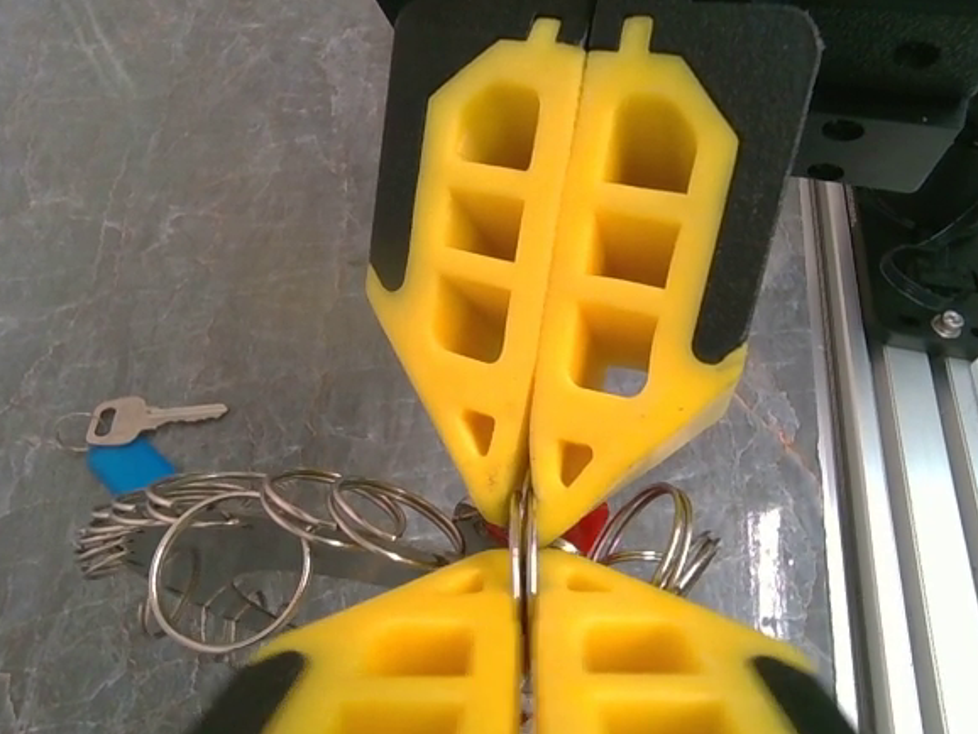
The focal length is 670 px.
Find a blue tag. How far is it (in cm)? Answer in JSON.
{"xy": [126, 469], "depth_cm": 26.1}
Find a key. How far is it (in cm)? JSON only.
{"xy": [117, 420], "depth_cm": 27.6}
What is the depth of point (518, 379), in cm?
8.7
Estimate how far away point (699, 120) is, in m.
0.08
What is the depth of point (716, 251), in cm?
7.7
